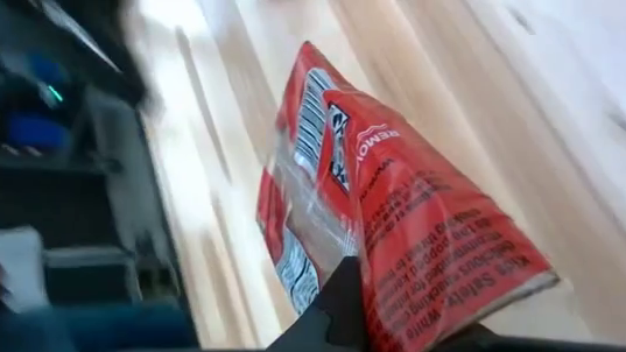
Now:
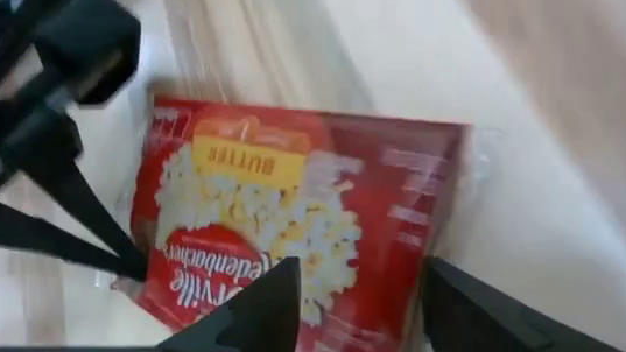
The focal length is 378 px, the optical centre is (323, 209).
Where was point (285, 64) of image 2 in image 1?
out of view
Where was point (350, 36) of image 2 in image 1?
out of view
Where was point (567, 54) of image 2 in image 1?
out of view
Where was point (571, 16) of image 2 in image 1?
out of view
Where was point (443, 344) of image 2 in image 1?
on the gripper
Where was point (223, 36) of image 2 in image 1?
out of view
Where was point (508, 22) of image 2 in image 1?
out of view
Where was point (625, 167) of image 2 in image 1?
out of view
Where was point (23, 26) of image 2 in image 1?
out of view
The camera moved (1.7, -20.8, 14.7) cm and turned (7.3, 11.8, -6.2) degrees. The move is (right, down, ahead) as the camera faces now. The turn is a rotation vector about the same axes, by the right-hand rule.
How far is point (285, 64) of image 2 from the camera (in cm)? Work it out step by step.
Match in image 1: out of view, so can't triangulate
Depth by eye ≈ 16.7 cm
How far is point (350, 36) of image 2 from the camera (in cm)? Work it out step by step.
Match in image 1: out of view, so can't triangulate
Depth by eye ≈ 15.1 cm
